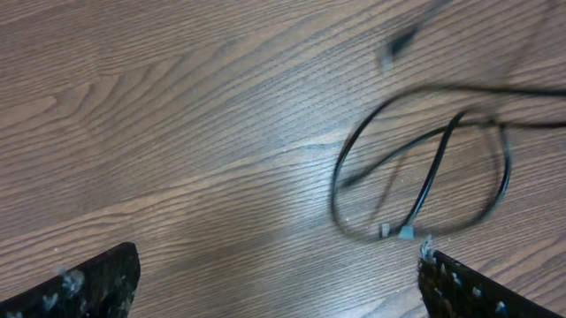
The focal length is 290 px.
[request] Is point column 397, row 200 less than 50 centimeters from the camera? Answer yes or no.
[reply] yes
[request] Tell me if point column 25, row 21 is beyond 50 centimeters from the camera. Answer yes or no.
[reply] no
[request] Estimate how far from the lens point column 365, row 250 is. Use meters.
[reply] Its depth is about 0.267 meters.
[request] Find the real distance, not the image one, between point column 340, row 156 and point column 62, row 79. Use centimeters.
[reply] Estimated: 28.6 centimeters.
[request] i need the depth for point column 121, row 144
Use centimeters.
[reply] Its depth is about 27.7 centimeters.
